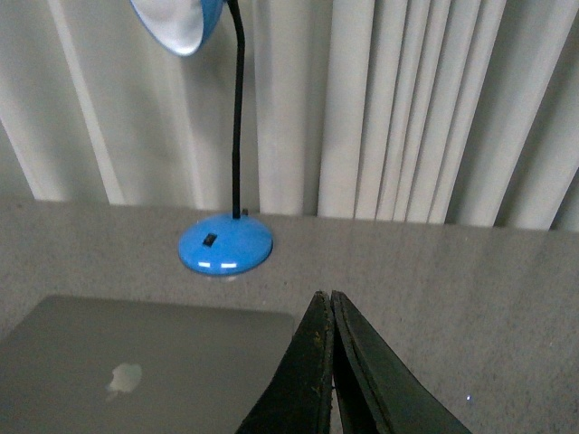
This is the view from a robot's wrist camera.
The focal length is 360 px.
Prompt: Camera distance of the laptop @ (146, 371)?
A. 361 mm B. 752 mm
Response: A. 361 mm

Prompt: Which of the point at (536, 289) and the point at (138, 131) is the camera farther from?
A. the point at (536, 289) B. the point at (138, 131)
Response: B. the point at (138, 131)

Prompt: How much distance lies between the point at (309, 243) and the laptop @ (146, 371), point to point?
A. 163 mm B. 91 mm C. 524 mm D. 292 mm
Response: D. 292 mm

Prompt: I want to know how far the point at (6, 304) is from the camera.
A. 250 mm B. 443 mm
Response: B. 443 mm

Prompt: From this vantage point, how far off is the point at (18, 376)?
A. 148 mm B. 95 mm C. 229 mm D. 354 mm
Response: D. 354 mm

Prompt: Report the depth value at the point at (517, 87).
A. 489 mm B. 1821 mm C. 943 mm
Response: A. 489 mm

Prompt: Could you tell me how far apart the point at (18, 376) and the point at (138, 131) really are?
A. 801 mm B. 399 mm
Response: B. 399 mm

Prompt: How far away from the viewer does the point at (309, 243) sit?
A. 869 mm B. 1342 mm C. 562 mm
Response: C. 562 mm

